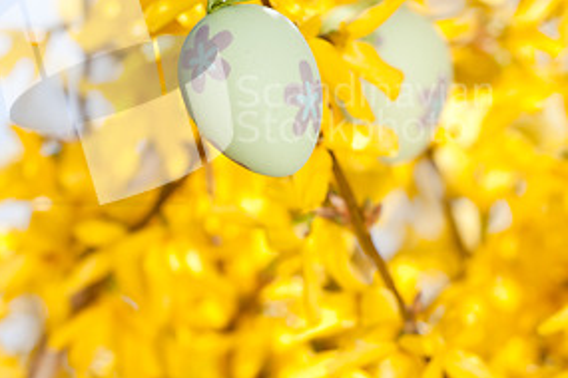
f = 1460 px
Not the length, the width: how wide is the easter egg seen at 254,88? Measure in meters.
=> 0.045 metres
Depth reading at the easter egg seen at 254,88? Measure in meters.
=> 0.485 metres
